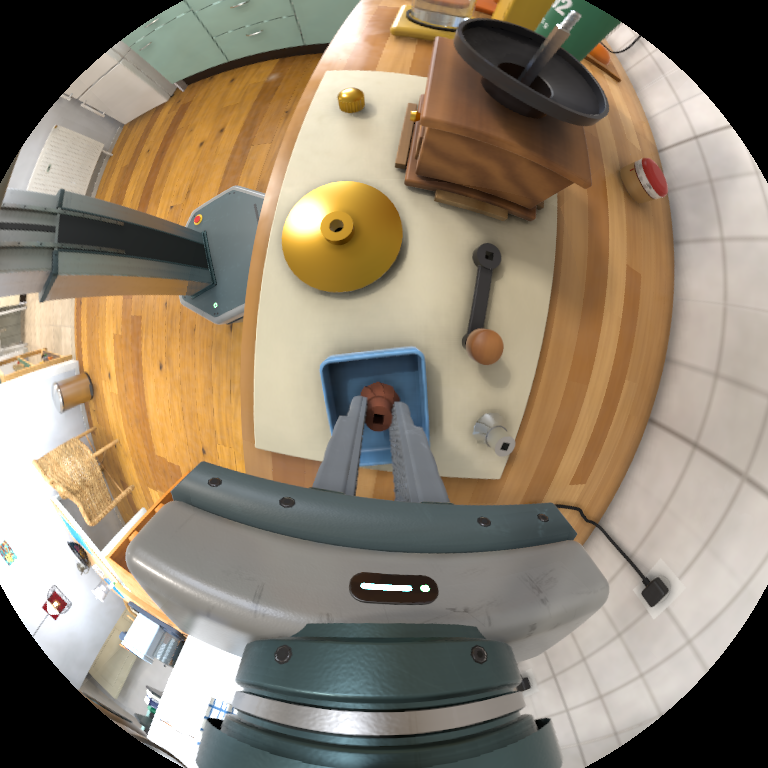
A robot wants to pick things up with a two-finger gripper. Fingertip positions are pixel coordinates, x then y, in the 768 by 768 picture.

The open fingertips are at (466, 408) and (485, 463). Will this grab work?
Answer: No

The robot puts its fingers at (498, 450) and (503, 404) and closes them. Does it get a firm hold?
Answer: Yes

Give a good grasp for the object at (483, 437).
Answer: [[488, 459], [493, 397]]

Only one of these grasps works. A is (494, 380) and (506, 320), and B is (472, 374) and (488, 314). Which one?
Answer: B

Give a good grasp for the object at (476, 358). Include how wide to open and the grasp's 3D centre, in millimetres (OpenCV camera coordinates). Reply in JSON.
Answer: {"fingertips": [[466, 370], [483, 316]], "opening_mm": 49, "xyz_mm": [78, -34, 212]}

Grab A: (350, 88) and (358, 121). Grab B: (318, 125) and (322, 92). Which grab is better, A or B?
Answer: A

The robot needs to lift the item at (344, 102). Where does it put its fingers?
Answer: [[329, 107], [375, 101]]

